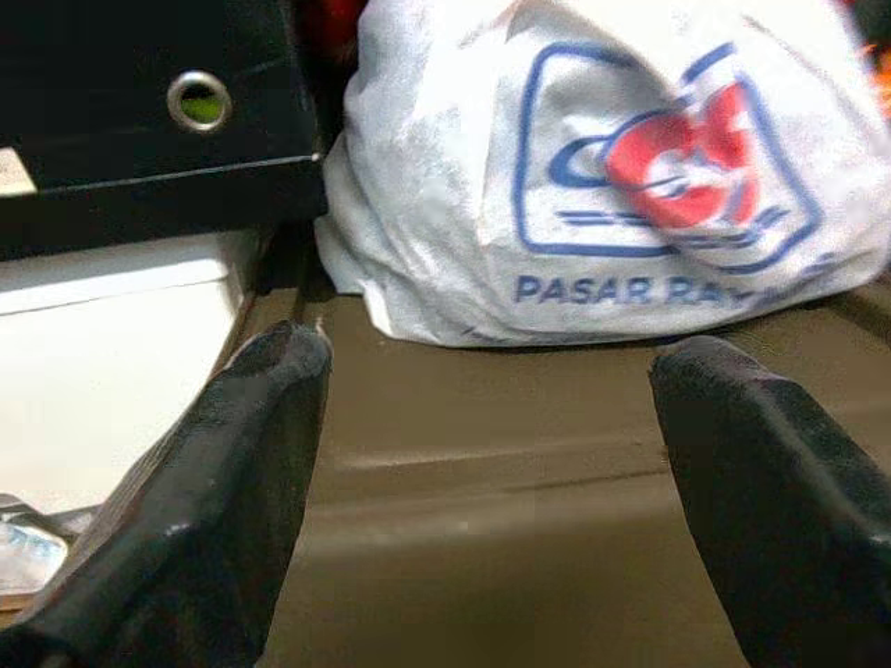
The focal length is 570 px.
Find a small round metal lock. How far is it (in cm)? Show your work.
Pixel: (192, 80)
Opposite edges: (167, 102), (231, 102)
Apparent size = 231 − 167 = 64 px
Physical size ≈ 2.7 cm
Depth = focal length × physical size ÷ apparent size = 570 × 2.7 ÷ 64 = 24.0 cm
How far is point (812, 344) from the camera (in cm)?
29.2
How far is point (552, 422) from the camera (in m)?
0.245
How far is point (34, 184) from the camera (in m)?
0.260
